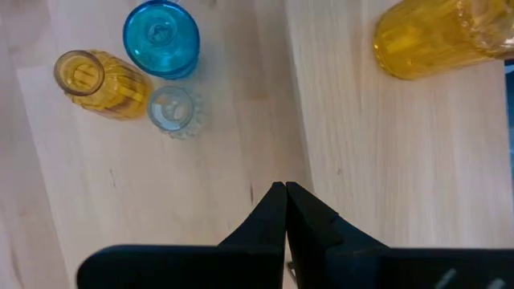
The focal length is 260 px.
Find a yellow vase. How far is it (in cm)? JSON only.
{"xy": [106, 85], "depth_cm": 21.8}
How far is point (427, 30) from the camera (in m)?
0.165
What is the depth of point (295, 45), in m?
0.199
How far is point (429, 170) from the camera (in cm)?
22.7
